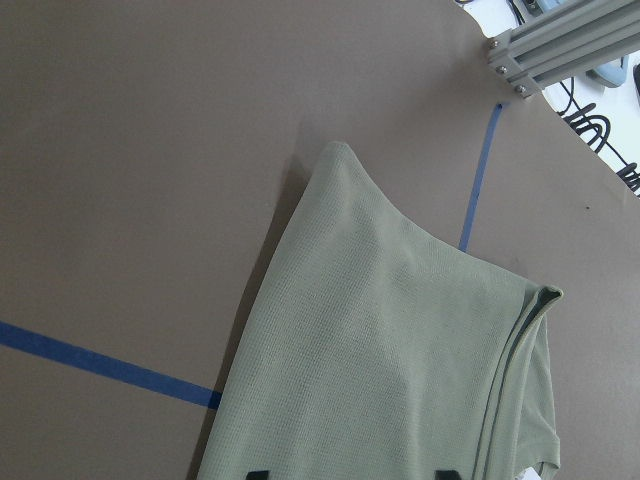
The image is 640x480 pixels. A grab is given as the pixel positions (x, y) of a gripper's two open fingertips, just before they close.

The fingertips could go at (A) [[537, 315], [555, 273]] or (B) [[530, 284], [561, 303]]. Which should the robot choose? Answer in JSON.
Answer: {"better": "B", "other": "slips"}

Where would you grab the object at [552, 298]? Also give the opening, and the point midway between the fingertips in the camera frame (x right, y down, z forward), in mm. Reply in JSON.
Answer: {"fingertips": [[534, 293], [553, 313]], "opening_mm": 37, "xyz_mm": [222, 61, 462]}

